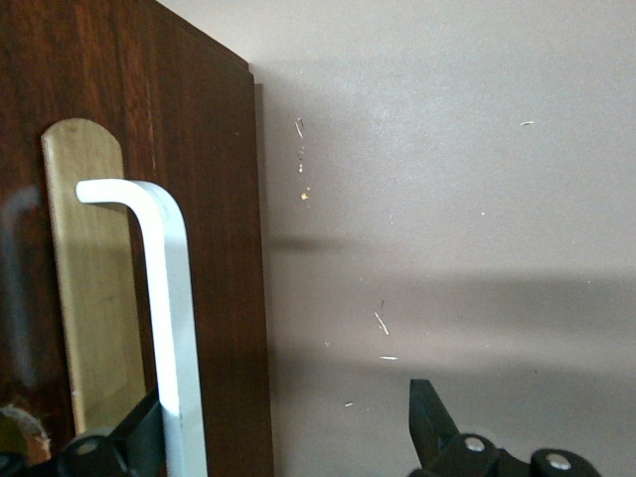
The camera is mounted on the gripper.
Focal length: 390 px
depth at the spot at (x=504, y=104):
8.6 in
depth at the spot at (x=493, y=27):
8.5 in
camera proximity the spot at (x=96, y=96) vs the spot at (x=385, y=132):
The spot at (x=96, y=96)
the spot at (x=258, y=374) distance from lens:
10.6 in
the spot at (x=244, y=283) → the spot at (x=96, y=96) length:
5.4 in
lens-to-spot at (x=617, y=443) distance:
8.7 in
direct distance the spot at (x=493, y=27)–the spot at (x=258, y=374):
10.3 in
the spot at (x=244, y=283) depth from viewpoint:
9.8 in
